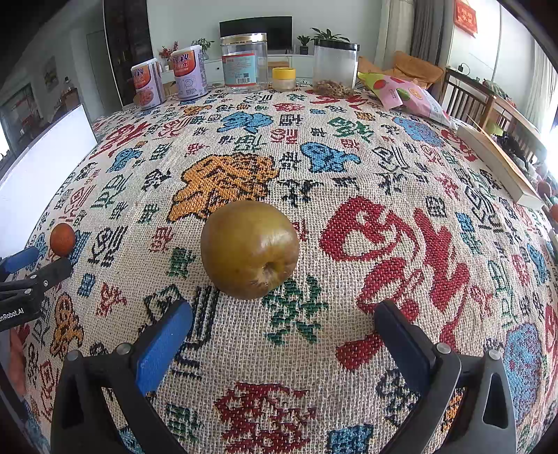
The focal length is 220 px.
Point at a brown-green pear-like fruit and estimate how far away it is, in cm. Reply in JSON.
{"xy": [248, 240], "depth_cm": 8.7}
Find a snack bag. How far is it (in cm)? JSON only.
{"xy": [394, 92], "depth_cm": 27.0}
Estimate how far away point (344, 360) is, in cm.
9.3
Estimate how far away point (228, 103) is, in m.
0.300
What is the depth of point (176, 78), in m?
0.298
